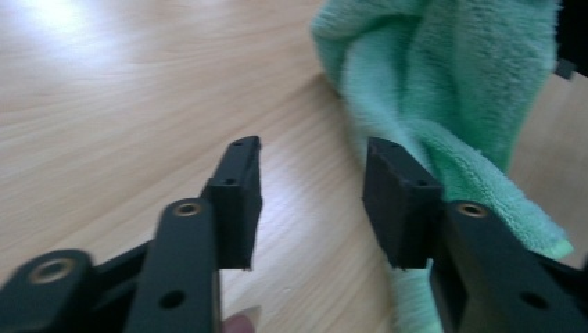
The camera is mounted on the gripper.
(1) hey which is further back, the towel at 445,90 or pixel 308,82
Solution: Pixel 308,82, it's more distant.
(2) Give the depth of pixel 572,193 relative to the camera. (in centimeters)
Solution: About 23.4 centimeters from the camera.
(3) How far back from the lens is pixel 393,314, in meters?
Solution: It's about 0.158 meters away.
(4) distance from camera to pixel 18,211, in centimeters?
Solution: About 15.2 centimeters from the camera.
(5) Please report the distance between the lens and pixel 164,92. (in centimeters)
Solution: Depth: 21.8 centimeters.
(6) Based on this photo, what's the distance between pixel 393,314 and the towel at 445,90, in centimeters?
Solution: Estimated: 14.1 centimeters.
